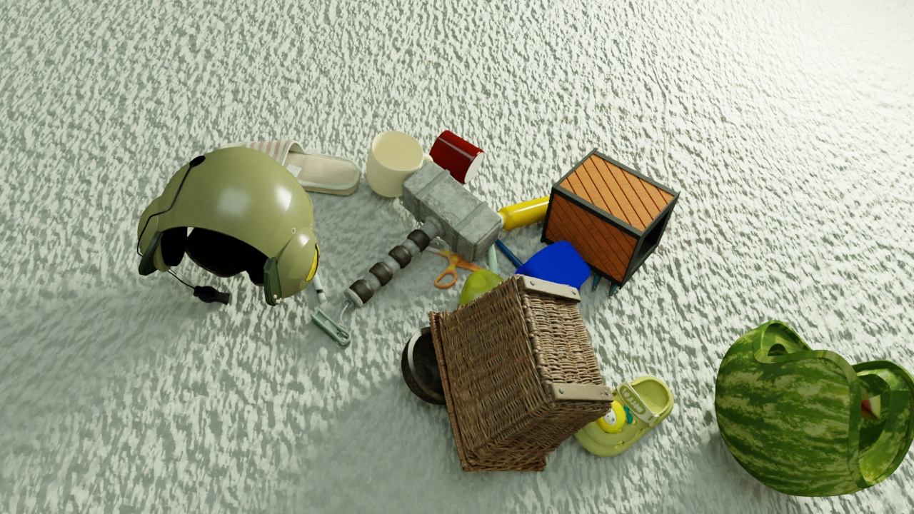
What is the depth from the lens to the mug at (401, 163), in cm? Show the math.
Edge pixels: (416, 139), (372, 190)
True size across the view ≈ 12.2 cm
Size in pixels = √((416 − 372)² + (190 − 139)²) = 67 px
Focal length ≈ 660 px
Distance from the camera = focal length × true size / size in pixels = 660 × 12.2 / 67 = 120.2 cm
